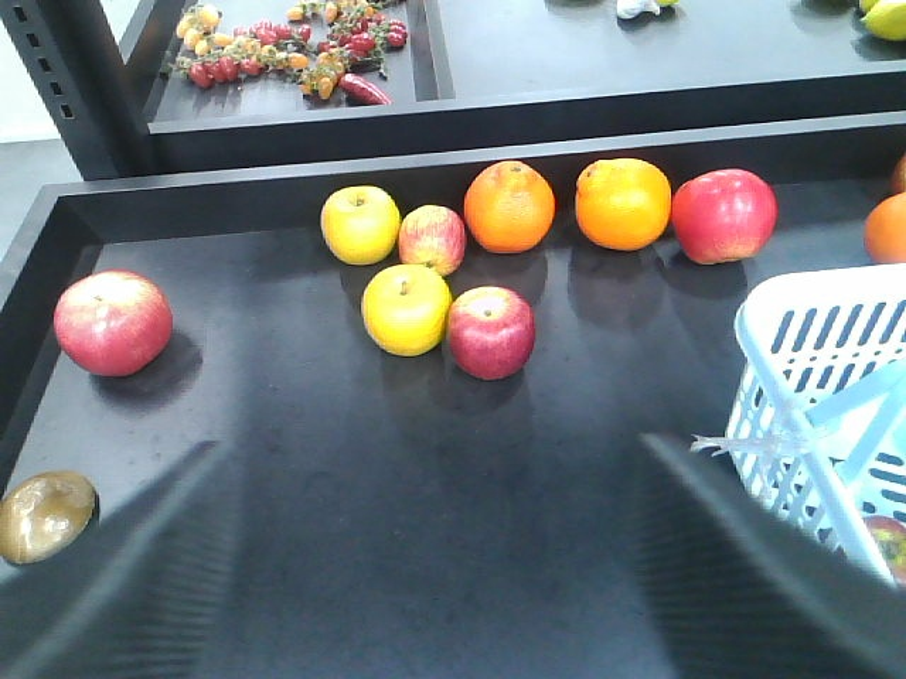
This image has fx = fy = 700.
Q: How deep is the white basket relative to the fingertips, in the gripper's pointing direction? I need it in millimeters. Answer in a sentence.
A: Ignoring sideways offset, the white basket is ahead of the fingertips along the tool axis by 227 mm.
